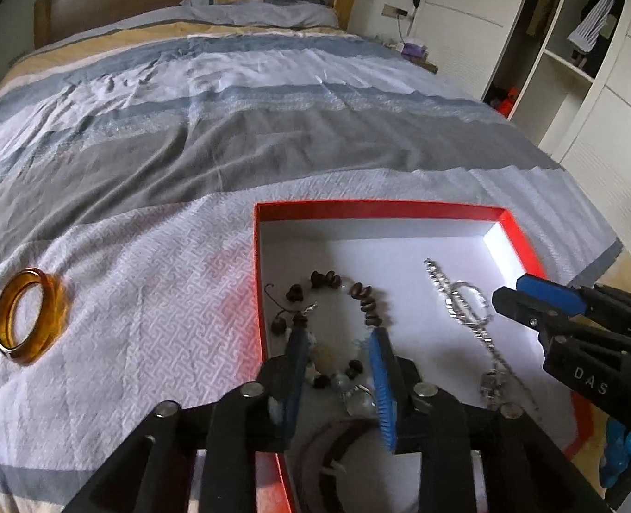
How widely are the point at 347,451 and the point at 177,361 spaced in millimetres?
105

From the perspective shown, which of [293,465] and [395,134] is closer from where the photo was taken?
[293,465]

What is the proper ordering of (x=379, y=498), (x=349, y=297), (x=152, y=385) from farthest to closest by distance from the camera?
1. (x=349, y=297)
2. (x=152, y=385)
3. (x=379, y=498)

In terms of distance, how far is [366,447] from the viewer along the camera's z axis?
0.411ft

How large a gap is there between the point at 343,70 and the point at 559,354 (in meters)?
0.614

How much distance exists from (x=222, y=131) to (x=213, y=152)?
0.144 ft

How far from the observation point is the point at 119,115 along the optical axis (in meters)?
0.302

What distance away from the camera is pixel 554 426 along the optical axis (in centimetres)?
13.1

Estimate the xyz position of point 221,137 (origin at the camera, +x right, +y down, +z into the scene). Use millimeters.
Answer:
(-102, -126, 275)

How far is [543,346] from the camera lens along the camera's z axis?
4.27 inches

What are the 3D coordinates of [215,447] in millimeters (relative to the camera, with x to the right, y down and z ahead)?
(-25, 45, 53)

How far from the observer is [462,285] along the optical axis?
196 millimetres

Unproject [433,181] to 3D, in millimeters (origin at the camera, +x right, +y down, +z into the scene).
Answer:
(121, -79, 270)

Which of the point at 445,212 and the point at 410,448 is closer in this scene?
the point at 410,448

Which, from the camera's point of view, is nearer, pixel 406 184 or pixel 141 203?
pixel 141 203

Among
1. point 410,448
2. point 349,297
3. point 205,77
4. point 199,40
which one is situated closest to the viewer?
point 410,448

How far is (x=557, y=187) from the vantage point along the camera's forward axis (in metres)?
0.337

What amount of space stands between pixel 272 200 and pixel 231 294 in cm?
8.7

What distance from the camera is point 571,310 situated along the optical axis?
0.429ft

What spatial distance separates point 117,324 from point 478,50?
172.8 centimetres

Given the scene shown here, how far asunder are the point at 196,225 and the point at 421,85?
59.7cm

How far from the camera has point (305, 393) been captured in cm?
14.0

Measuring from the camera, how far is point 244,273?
0.181 m
